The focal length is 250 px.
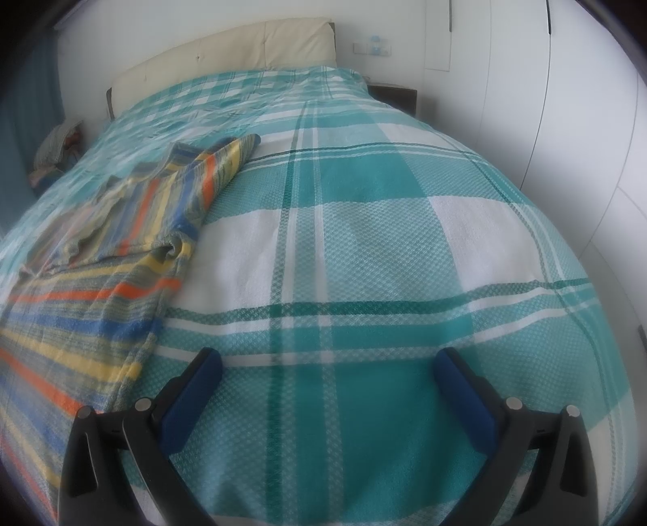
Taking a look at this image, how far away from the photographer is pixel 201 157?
23.1 cm

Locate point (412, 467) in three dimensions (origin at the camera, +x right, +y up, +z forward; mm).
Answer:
(33, -71, 69)

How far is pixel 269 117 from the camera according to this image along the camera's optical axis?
0.350 m

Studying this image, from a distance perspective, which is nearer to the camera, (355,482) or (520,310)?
(355,482)

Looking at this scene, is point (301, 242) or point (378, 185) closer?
point (301, 242)

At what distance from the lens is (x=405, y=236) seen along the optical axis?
134mm

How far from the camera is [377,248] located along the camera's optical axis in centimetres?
12.9

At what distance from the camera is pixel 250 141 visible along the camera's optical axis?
22.4cm

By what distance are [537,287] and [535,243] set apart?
44 millimetres

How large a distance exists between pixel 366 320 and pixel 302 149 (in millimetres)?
192

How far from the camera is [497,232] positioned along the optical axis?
0.437ft

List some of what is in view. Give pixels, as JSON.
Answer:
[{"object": "cream padded headboard", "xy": [227, 53]}]

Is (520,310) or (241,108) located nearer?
(520,310)

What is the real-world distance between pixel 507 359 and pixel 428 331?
0.135 ft

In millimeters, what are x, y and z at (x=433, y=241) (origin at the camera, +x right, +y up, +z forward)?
(60, 21, 130)

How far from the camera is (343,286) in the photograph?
11.6cm

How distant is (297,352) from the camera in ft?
0.326

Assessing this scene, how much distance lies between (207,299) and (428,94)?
1872 mm
